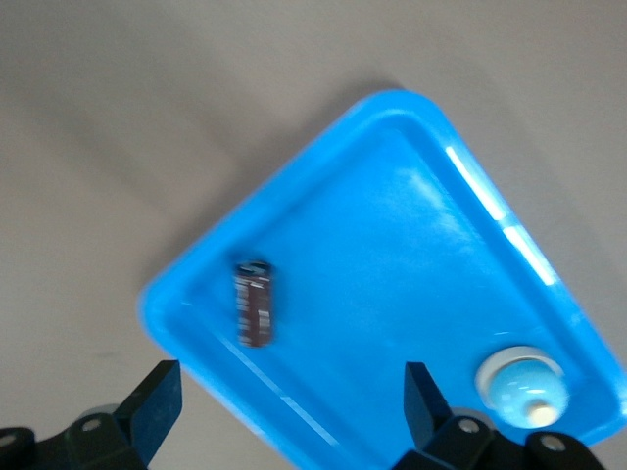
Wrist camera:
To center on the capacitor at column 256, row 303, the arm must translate left.
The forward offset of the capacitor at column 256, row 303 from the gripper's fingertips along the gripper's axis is 5in.
